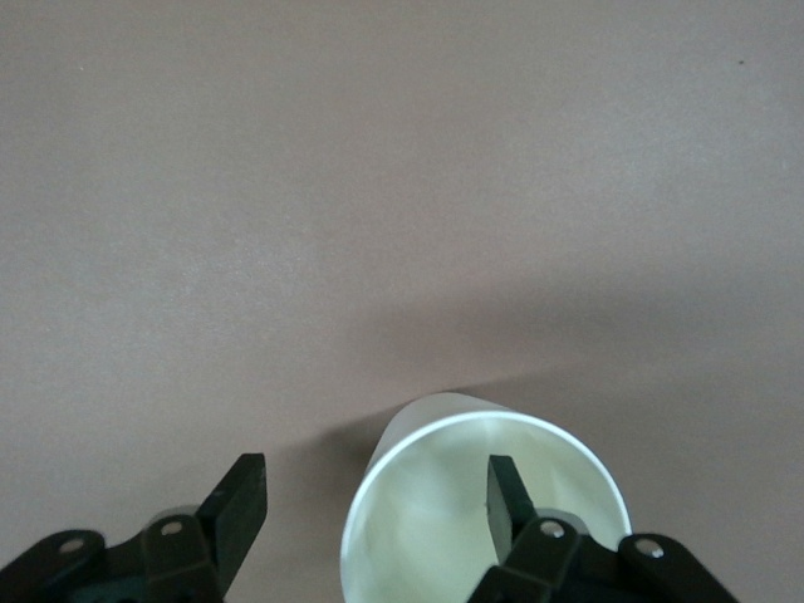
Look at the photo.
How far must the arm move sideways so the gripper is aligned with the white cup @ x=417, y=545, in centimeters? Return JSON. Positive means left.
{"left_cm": -1.5}
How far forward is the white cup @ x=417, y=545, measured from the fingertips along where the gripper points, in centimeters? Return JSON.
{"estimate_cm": 2.7}
